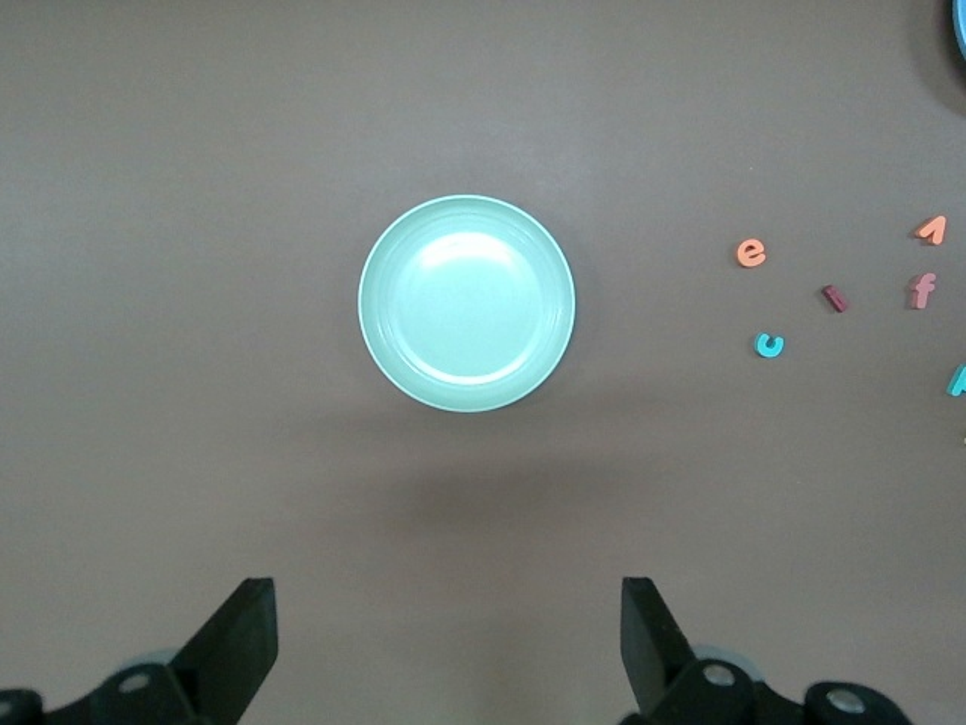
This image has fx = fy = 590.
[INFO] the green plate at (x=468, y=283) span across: 20 centimetres
